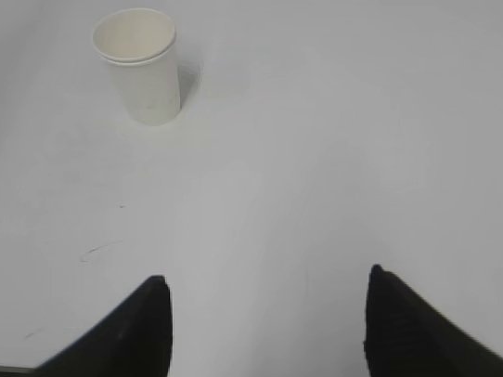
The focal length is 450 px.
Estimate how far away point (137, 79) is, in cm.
40.2
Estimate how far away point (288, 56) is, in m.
0.522
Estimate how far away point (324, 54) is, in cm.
52.5
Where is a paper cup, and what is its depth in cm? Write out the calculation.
Position in the image: (134, 39)
Endpoints: (109, 69), (176, 64)
Apparent size = √((176 - 109)² + (69 - 64)²) = 67 px
True size ≈ 5.9 cm
Distance = focal length × true size / apparent size = 450 × 5.9 / 67 = 39.6 cm
